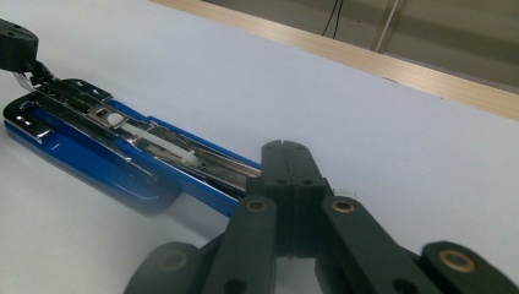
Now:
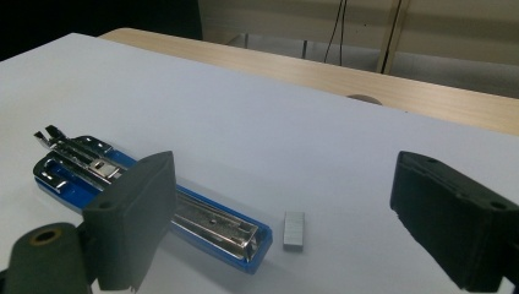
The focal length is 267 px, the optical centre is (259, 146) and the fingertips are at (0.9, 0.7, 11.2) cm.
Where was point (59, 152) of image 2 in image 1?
[45, 94]
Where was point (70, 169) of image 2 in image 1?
[58, 115]
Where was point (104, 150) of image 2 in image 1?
[101, 98]
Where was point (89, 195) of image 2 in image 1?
[83, 149]
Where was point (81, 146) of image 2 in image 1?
[75, 89]
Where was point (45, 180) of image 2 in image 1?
[22, 126]
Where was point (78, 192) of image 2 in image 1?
[66, 145]
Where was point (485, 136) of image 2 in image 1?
out of view
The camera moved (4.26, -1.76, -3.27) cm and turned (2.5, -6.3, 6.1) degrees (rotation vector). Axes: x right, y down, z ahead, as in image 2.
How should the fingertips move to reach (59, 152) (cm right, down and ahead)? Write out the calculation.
Match in image 1: (45, 94)
Lens distortion: small
Corrected for the turn = (45, 94) rotated by (-2.5, 6.3, -6.1) degrees = (87, 129)
Shift in x = 87 - 59 = 28 px
Pixels from centre = 87 - 259 = -172 px
Depth = (focal length · move right - pixels from centre · move ahead) / shift = (267 · 4.26 - (-172) · (-3.27)) / 28 = (1137.42 - 562.44) / 28 = 574.98 / 28 = 20.5 cm
Right of the camera ≈ -15.5 cm
Down from the camera ≈ 0.5 cm
From the fingertips = (right, down, depth) - fingertips = (-15.5, 0.5, 20.5) - (0.9, 0.7, 11.2) = (-16.4, -0.2, 9.3) cm
Would the fingertips close on that exact spot? no
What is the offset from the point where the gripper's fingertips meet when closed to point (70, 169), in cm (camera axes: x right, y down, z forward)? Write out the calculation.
Match in image 1: (58, 115)
Lens distortion: small
Corrected for the turn = (58, 115) rotated by (-2.5, 6.3, -6.1) degrees = (100, 147)
Shift in x = 100 - 70 = 30 px
Pixels from centre = 100 - 259 = -159 px
Depth = (focal length · move right - pixels from centre · move ahead) / shift = (267 · 4.26 - (-159) · (-3.27)) / 30 = (1137.42 - 519.93) / 30 = 617.49 / 30 = 20.6 cm
Right of the camera = (x - centre x) · depth / focal length = (70 - 259) · 20.6 / 267 = -14.6 cm
Down from the camera = (y - centre y) · depth / focal length = (169 - 146) · 20.6 / 267 = 1.8 cm
From the fingertips = (right, down, depth) - fingertips = (-14.6, 1.8, 20.6) - (0.9, 0.7, 11.2) = (-15.5, 1.1, 9.4) cm
Would the fingertips close on that exact spot? no
